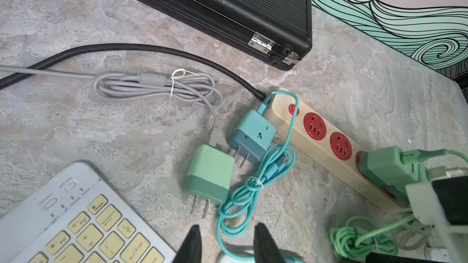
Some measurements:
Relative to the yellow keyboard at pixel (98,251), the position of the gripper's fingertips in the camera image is higher.
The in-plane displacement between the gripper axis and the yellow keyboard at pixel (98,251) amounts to 10.5 cm to the left and 8.1 cm down.
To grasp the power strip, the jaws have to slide right.
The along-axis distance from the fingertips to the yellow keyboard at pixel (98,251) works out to 3.9 cm.
